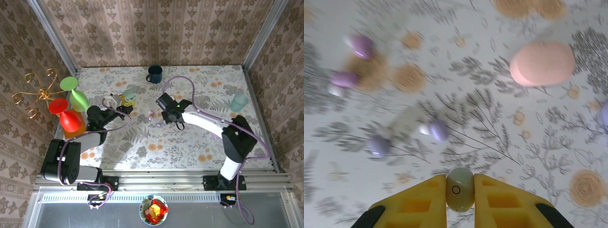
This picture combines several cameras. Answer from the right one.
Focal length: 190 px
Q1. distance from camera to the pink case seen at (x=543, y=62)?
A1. roughly 17.1 cm

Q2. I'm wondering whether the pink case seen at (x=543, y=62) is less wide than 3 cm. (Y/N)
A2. N

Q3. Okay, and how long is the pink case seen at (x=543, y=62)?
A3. roughly 6.1 cm

